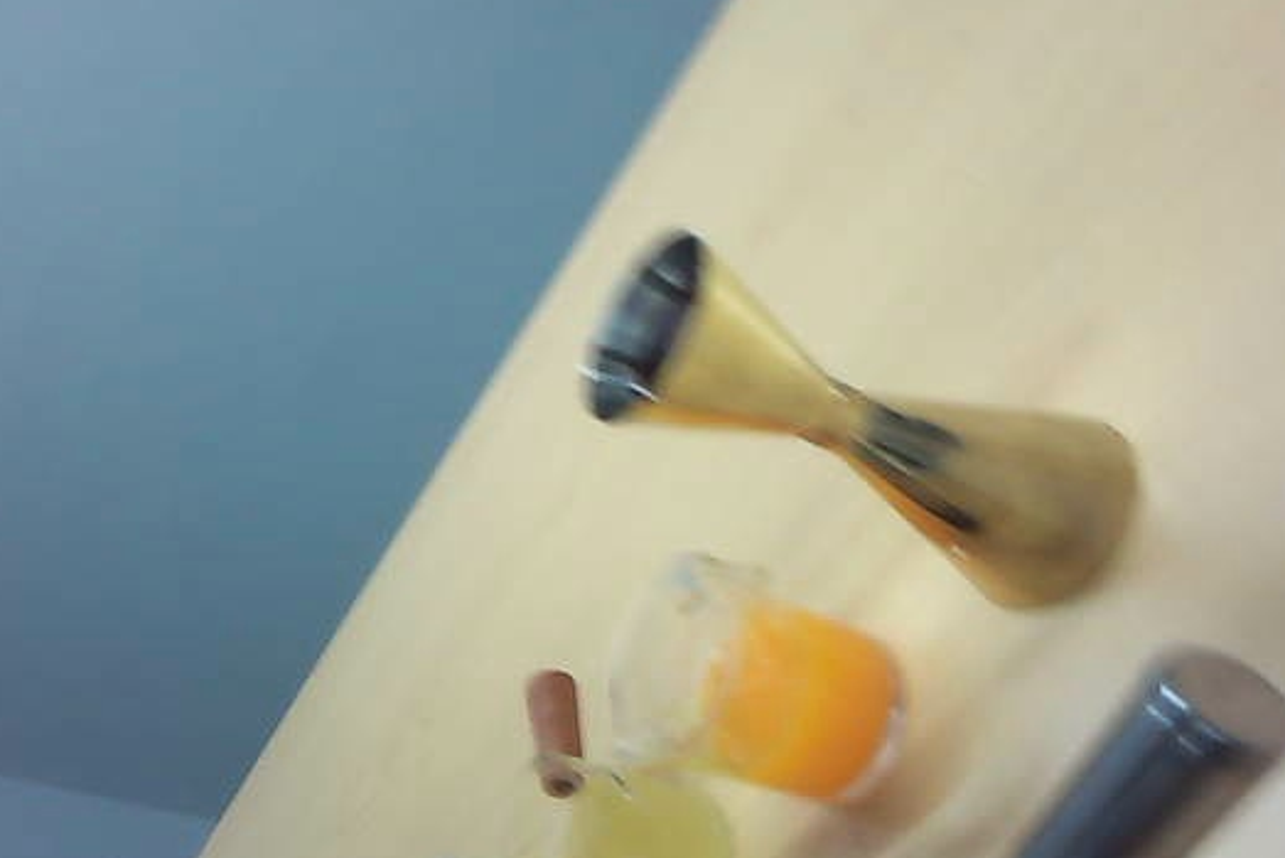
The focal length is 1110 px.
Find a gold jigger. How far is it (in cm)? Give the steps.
Position in the image: (1023, 495)
Edge pixels: (613, 311), (1117, 544)
Apparent span = sqrt((1117 - 613)**2 + (544 - 311)**2) = 555 px
Real span ~ 13.0 cm
Distance from the camera = focal length * real span / apparent span = 1110 * 13.0 / 555 = 26.0 cm
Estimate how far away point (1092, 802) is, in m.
0.156
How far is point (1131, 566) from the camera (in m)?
0.258
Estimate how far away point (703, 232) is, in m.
0.525
